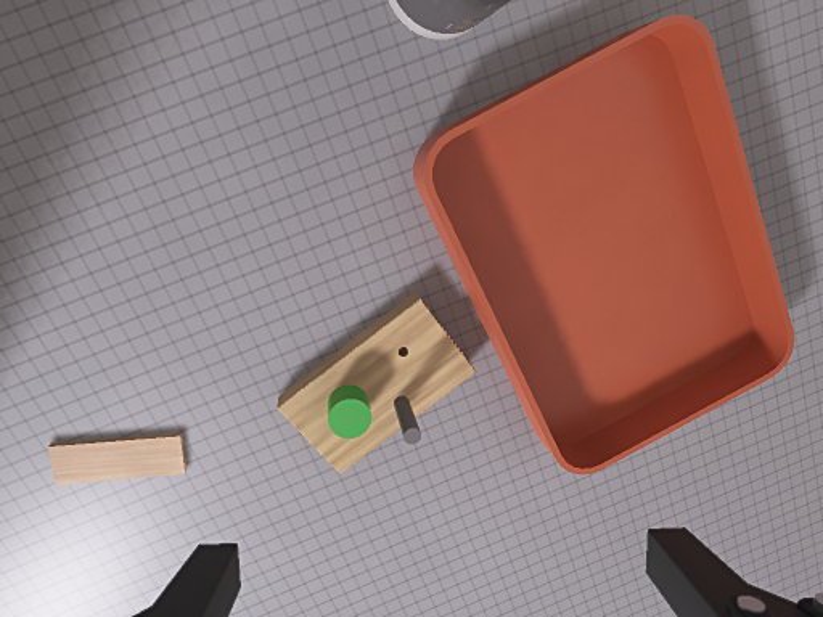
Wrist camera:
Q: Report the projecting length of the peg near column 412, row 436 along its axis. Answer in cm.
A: 3.7
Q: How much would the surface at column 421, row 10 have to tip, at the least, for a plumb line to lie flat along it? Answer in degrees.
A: 0
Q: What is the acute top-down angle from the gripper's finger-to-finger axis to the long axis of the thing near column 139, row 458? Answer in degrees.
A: 1
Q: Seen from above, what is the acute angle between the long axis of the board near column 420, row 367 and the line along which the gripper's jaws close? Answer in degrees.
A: 35
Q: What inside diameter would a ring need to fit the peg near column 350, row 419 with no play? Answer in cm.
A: 2.2
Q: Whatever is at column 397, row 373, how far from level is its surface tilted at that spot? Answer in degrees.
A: 0
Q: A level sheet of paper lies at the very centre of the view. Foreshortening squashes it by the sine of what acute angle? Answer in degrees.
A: 71
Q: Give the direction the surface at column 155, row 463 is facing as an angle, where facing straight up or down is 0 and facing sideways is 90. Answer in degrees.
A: 0
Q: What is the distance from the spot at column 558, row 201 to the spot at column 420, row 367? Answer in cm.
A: 11.5
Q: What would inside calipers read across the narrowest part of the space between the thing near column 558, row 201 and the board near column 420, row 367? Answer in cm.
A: 1.6
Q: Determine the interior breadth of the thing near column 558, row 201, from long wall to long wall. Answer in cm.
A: 14.5
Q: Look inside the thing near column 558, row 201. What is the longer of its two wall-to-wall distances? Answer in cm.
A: 19.9
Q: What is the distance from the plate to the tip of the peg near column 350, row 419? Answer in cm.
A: 1.8
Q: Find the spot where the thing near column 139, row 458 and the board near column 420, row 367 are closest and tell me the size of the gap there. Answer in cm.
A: 5.5
